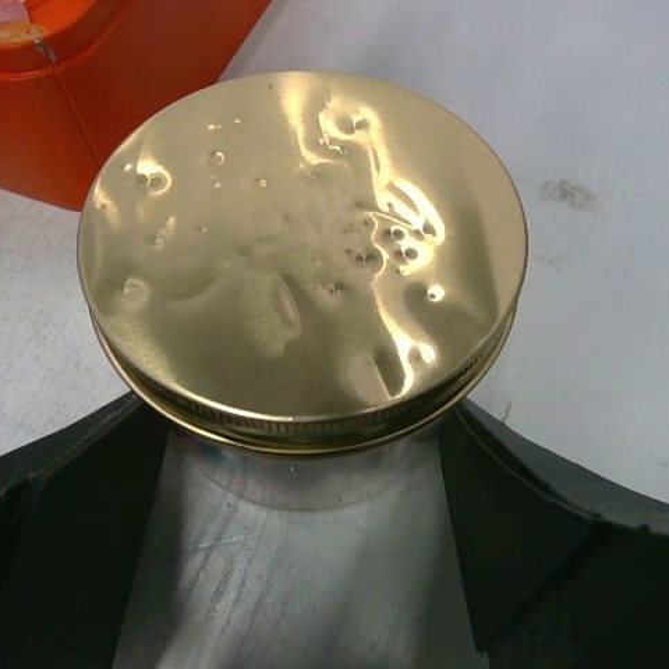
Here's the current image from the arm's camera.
the round gold lid how wide
Reply in plain English.
Answer:
The breadth of the round gold lid is about 7.7 centimeters.
distance from camera to the round gold lid? Reply in plain English.
Answer:
The range from the camera to the round gold lid is 9.6 centimeters.
